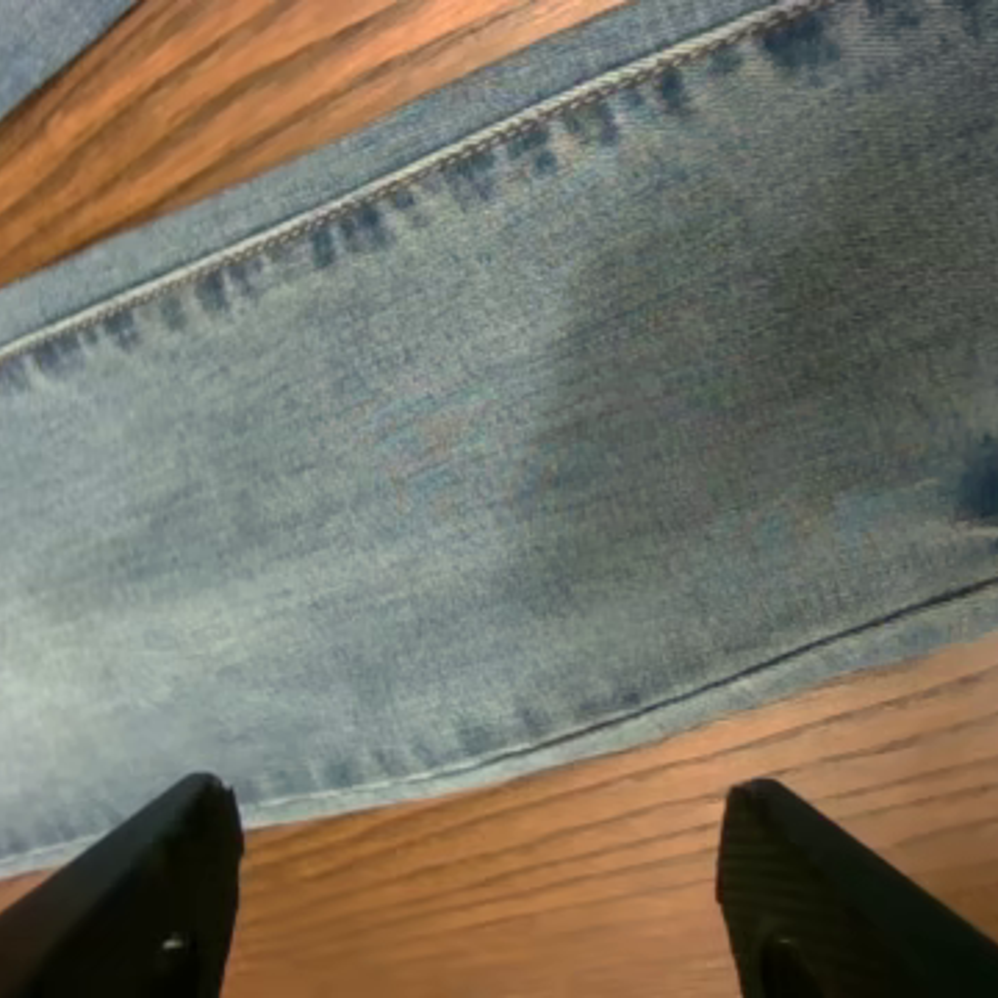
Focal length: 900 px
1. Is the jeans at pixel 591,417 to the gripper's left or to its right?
Right.
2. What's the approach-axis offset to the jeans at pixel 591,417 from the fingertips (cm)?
Approximately 10 cm.
